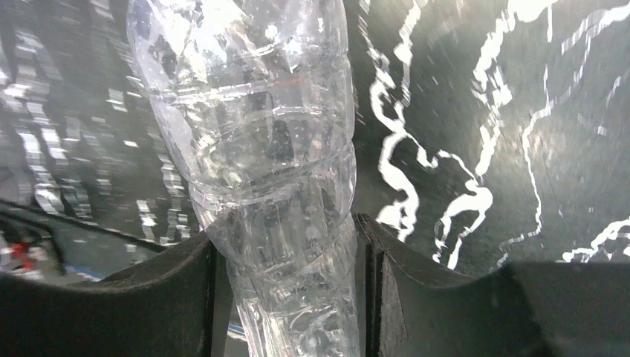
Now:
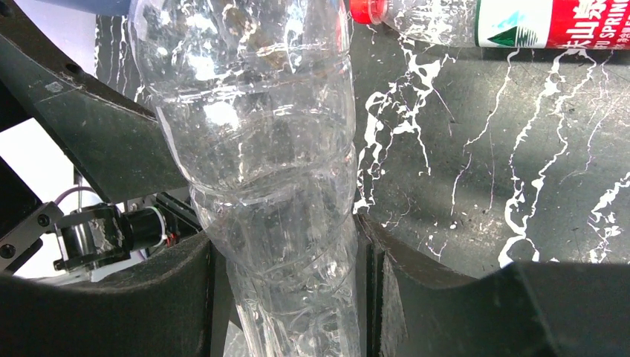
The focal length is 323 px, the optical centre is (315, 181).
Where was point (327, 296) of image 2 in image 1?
moved
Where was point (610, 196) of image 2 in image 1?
[493, 47]
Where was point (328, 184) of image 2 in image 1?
moved
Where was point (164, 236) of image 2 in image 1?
[8, 250]
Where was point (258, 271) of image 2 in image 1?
moved
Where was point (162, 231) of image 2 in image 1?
[0, 244]
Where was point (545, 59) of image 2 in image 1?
out of view
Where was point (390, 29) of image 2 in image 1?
out of view
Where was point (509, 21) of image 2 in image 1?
out of view
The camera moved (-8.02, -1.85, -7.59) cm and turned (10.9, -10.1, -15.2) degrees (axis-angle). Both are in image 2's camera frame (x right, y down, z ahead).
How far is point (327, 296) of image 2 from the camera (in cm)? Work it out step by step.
Match in image 1: it moved, so can't triangulate
Depth ≈ 10.6 cm
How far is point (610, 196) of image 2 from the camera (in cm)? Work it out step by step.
Match in image 1: (493, 47)
Lens distortion: small
Corrected for the turn = (493, 47) rotated by (-10.9, 10.1, 15.2) degrees = (589, 163)
Parallax in y = 163 - 196 = -33 px
Pixels from centre = 163 - 181 = -18 px
Depth = (focal length · move down - pixels from centre · move ahead) / parallax = (323 · (-1.85) - (-18) · (-7.59)) / (-33) = (-597.55 - 136.62) / (-33) = -734.17 / (-33) = 22.2 cm
